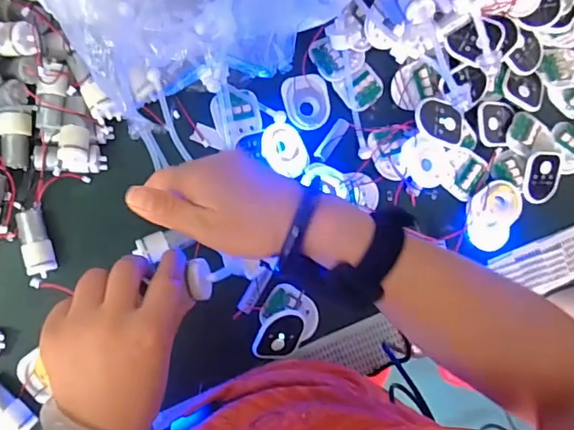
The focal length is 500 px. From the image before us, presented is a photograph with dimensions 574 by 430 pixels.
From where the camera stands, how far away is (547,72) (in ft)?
1.972

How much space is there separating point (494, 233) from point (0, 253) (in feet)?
1.686

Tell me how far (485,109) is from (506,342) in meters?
0.327

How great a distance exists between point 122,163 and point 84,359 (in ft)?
0.795

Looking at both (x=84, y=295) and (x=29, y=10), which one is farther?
(x=29, y=10)

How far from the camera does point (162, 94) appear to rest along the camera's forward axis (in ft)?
1.558

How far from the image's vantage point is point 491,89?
0.584 meters

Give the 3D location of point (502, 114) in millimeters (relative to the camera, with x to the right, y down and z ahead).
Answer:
(240, -115, 593)

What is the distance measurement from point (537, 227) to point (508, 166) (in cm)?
7.6

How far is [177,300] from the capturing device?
0.324 metres

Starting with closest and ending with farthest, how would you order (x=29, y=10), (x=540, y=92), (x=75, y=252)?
(x=29, y=10)
(x=75, y=252)
(x=540, y=92)

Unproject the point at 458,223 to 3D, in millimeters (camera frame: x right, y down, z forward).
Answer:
(186, 8, 576)

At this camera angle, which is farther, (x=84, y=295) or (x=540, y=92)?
(x=540, y=92)

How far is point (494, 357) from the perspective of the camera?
0.331m

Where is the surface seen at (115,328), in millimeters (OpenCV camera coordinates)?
(-104, 68, 291)

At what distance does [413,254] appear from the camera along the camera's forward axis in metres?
0.354

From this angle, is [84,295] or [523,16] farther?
[523,16]

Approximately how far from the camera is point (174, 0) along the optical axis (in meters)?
0.479

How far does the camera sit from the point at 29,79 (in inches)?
16.33

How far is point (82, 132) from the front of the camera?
44.1 cm

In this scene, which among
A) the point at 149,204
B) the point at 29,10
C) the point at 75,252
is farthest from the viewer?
the point at 75,252

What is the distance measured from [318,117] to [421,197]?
14.3 cm
